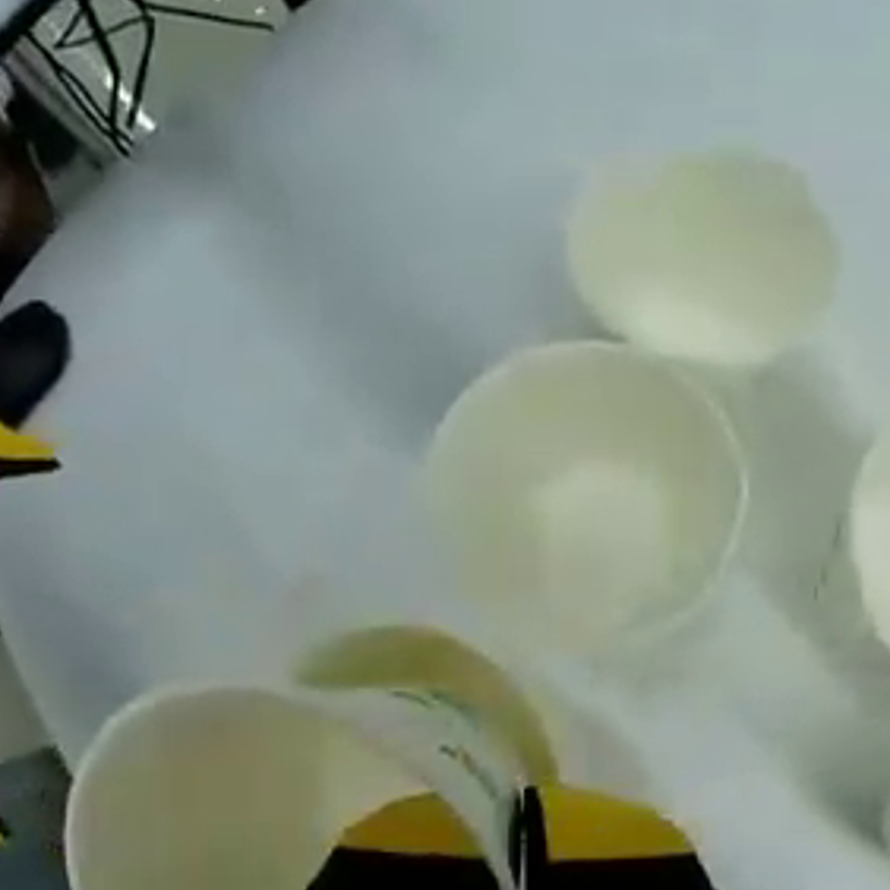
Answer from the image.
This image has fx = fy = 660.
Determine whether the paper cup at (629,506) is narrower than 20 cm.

Yep

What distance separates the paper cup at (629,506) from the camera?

22.5 cm

